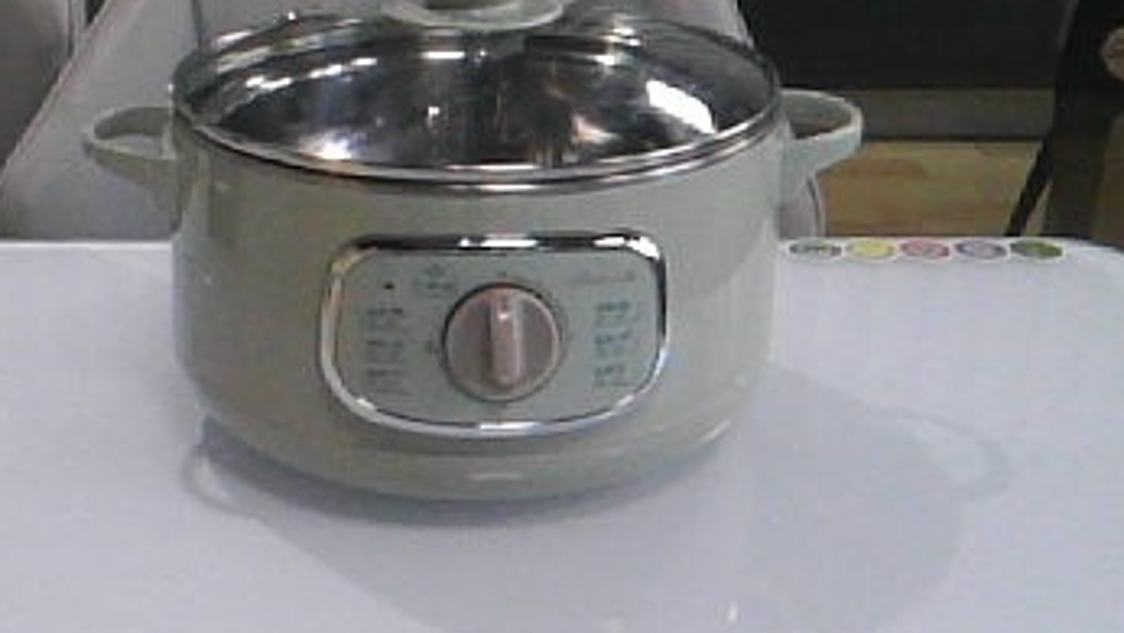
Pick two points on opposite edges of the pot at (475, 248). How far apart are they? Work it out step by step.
Actual size ~ 17.9 cm
Edges: (463, 24), (508, 496)
Size in pixels = sqrt((508 - 463)**2 + (496 - 24)**2) = 474 px
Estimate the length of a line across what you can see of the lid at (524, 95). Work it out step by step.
Actual size ~ 22.6 cm
Edges: (180, 111), (774, 84)
Size in pixels = sqrt((774 - 180)**2 + (111 - 84)**2) = 595 px
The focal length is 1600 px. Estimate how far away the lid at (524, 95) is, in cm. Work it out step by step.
Distance from the camera = focal length * actual size / size in pixels = 1600 * 22.6 / 595 = 60.8 cm
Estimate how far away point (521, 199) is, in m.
0.532
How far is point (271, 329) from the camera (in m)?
0.576
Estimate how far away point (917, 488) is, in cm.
62.4
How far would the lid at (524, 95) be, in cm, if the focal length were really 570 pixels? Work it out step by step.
Distance from the camera = focal length * actual size / size in pixels = 570 * 22.6 / 595 = 21.7 cm
